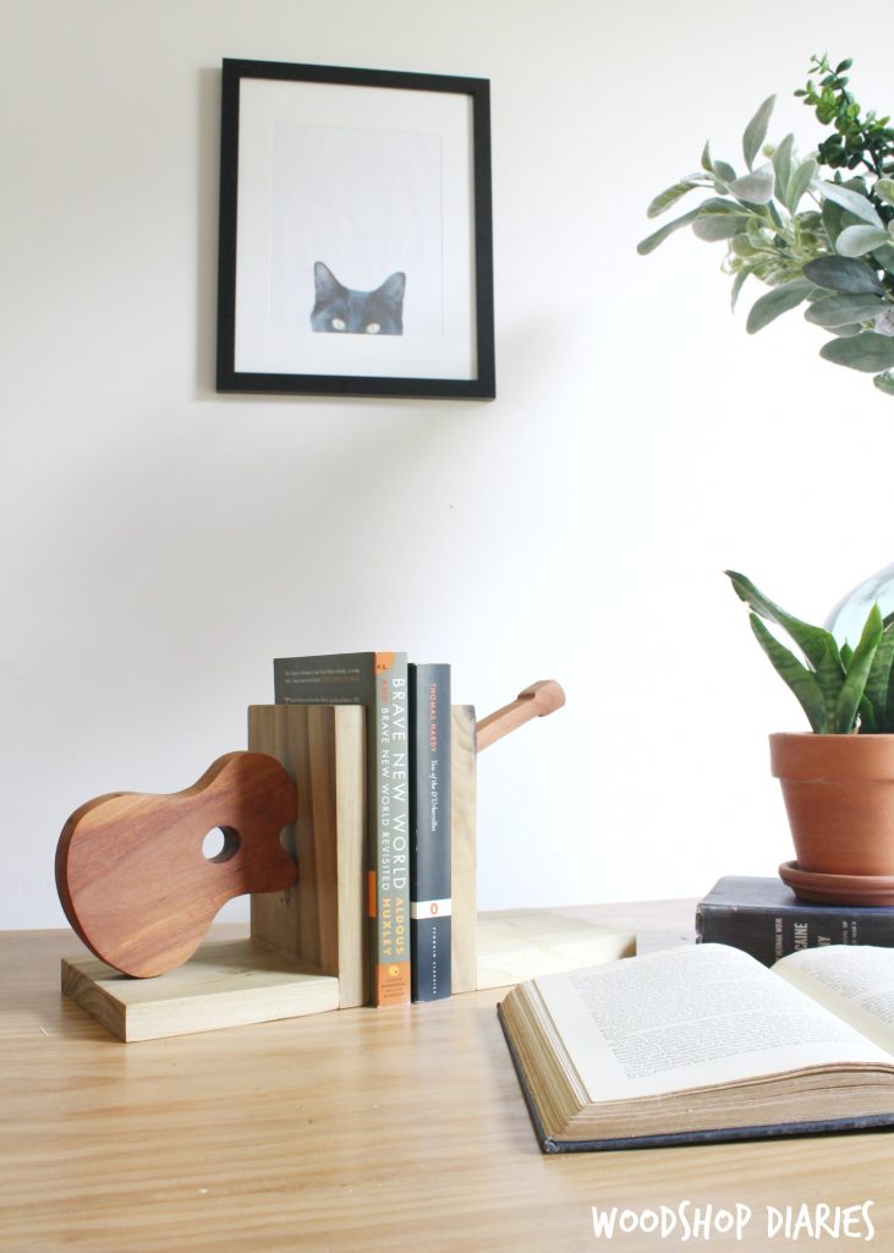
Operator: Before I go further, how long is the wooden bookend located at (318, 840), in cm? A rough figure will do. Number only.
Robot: 18
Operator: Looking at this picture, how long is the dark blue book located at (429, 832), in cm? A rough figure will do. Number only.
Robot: 20
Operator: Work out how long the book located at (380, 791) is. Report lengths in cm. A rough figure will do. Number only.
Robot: 20
